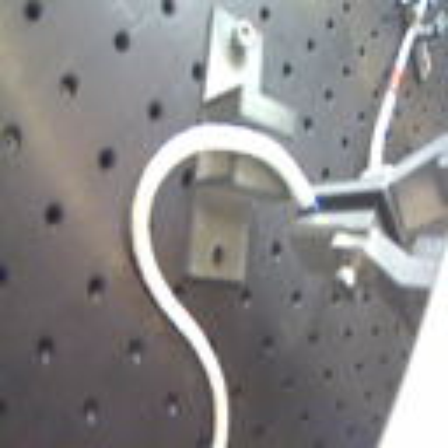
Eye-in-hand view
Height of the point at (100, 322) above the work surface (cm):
0.0
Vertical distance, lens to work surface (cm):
12.7
